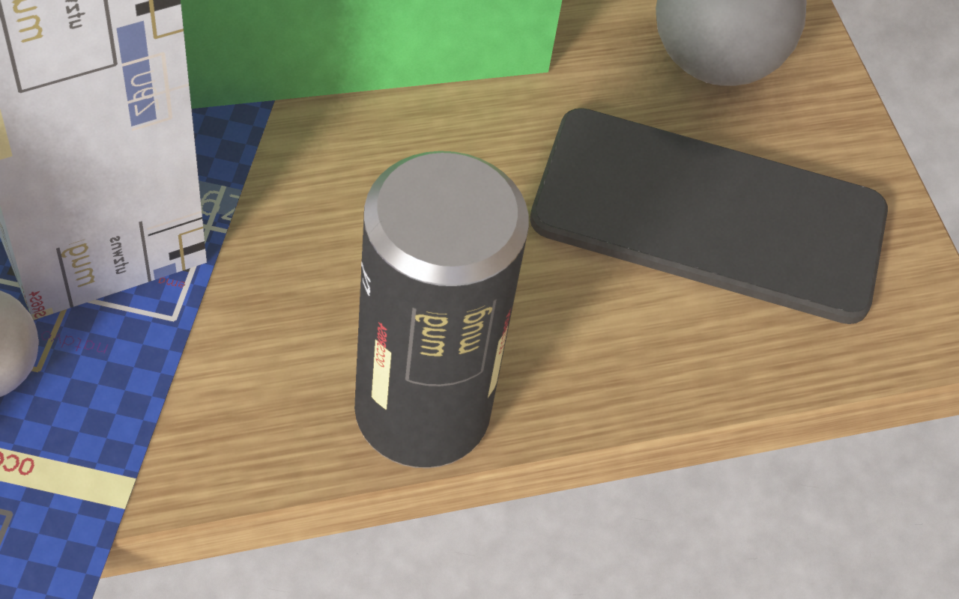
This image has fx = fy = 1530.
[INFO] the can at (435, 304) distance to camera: 19.2 in
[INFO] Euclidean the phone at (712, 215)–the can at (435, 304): 8.2 in
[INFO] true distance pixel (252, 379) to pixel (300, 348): 0.9 in
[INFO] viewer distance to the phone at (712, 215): 25.8 in
